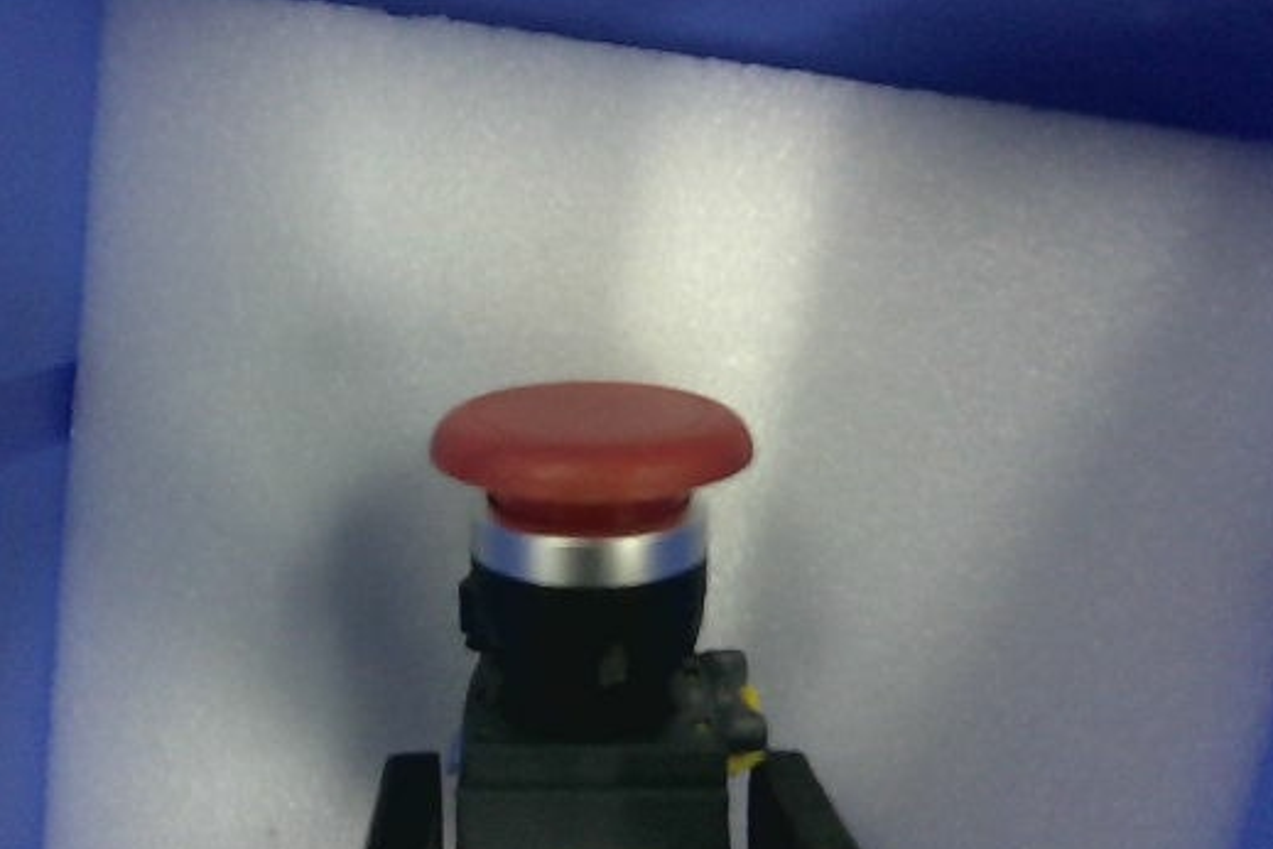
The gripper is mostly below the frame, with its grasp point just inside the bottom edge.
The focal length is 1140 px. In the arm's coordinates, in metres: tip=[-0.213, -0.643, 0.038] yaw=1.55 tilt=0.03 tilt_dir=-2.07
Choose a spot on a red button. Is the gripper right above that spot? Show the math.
Red button: pixel (594, 437)
Spot straight below the gripper: (594, 820)
Error right in the picture ~ 0.000 m
Error up in the picture ~ 0.057 m
Picture right, in the arm's axes = (cos(yaw), sin(yaw)) = (cos(1.55), sin(1.55)) = (0.021, 1.000)
Picture up, in the arm's axes = (-sin(yaw), cos(yaw)) = (-1.000, 0.021)
Move = error right * picture right + error up * picture up = 0.000 * (0.021, 1.000) + 0.057 * (-1.000, 0.021) = (-0.057, 0.001) m
Goal = tip + move = (-0.213, -0.643) + (-0.057, 0.001) = (-0.270, -0.642) m
Length of the move = sqrt((-0.057)**2 + 0.001**2) = 0.057 m
Lined up (within 0.02 m)? 0.057 >= 0.02, so no
